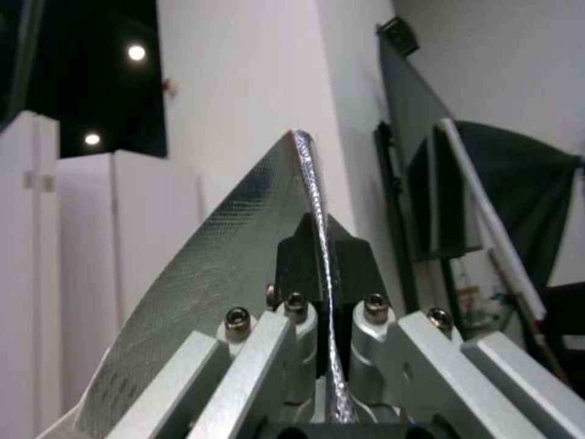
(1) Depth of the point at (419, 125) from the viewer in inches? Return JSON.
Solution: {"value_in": 42.4}
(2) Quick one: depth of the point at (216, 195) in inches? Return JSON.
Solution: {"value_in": 60.9}
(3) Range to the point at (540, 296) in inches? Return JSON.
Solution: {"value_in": 41.9}
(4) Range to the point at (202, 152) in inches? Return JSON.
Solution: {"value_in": 66.6}
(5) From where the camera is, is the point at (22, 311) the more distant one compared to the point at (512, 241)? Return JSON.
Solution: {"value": false}
